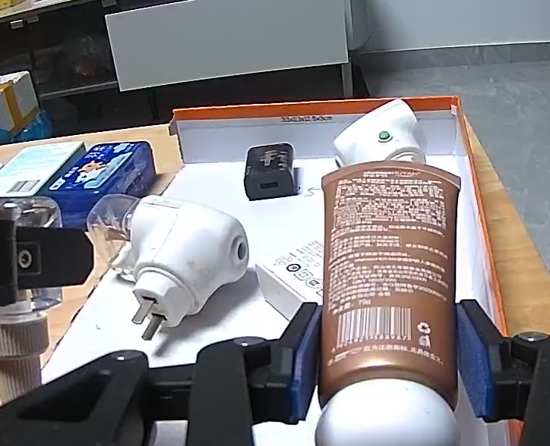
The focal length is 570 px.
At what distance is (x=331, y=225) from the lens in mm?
163

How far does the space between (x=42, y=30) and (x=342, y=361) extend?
65.87 inches

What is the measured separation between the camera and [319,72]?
5.820 feet

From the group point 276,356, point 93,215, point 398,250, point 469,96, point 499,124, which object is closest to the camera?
point 276,356

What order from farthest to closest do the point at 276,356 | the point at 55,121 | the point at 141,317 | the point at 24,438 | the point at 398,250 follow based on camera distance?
the point at 55,121, the point at 141,317, the point at 398,250, the point at 276,356, the point at 24,438

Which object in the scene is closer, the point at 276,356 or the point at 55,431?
the point at 55,431

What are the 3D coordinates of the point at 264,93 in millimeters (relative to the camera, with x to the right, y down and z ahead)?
(-40, -420, 1826)

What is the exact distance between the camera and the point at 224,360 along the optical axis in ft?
0.318

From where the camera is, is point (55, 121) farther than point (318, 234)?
Yes

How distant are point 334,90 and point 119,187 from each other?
1448 mm

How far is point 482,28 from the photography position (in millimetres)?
1733

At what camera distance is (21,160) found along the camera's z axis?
478 mm

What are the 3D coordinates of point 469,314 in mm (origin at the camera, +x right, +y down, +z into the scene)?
(44, 22, 124)

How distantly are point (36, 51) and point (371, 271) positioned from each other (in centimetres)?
167.4

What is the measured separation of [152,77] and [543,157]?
0.997 m

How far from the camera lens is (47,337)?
0.612 feet

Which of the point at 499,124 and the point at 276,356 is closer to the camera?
the point at 276,356

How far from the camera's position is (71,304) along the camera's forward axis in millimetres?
336

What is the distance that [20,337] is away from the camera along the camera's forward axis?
0.584ft

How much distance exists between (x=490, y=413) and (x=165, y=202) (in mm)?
238

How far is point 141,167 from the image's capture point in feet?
1.477

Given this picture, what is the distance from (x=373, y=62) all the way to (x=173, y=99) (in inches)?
27.04

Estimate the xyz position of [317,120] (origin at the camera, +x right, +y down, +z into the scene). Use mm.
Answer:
(32, -80, 438)
